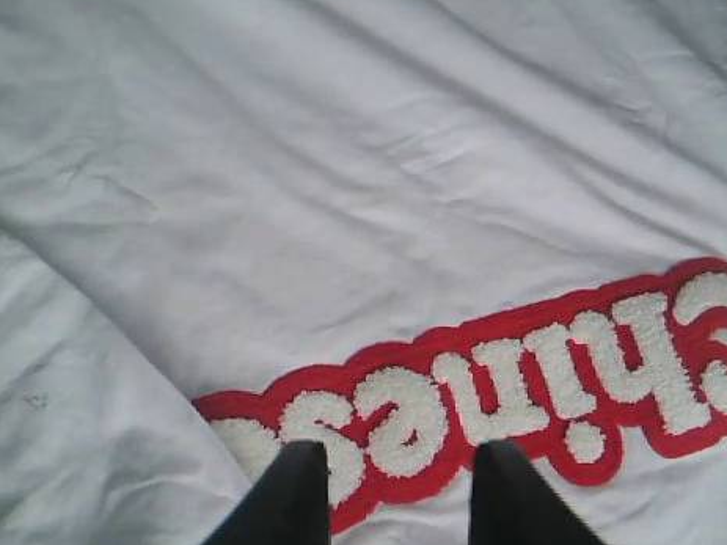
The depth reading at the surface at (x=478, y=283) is 0.347m.
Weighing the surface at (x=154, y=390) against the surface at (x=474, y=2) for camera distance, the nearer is the surface at (x=154, y=390).
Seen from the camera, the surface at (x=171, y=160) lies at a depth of 0.330m.
